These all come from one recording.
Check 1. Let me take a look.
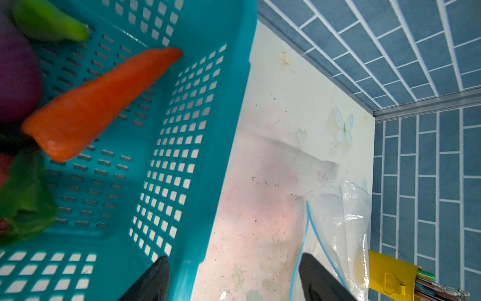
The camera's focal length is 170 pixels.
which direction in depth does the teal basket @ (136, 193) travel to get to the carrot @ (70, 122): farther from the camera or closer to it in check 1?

closer

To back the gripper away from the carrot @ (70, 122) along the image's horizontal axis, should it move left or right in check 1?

right

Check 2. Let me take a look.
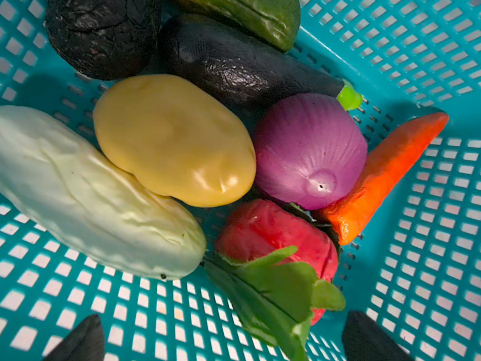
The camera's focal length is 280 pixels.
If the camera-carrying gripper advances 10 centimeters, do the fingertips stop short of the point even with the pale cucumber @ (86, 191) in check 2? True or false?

false

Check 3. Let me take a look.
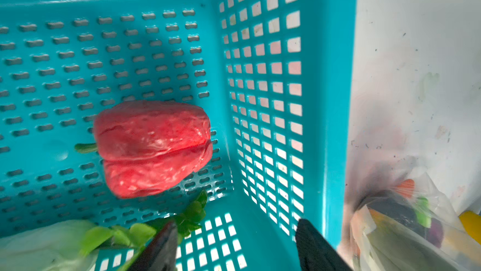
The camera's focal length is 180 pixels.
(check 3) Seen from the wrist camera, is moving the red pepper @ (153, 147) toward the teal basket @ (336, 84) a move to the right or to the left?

right

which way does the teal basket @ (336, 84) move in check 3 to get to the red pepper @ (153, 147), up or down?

down

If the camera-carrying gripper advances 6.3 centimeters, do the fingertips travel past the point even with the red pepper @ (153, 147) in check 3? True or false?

true

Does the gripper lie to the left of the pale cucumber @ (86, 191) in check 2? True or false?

false

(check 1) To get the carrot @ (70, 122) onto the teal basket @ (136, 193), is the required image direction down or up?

down

